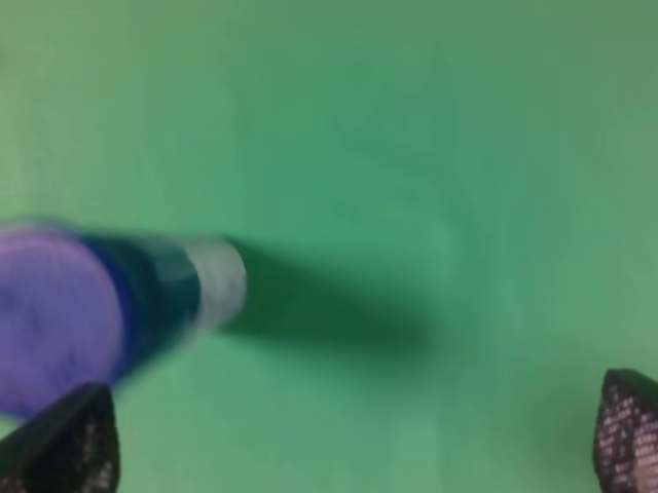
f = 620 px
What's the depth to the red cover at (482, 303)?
Not visible
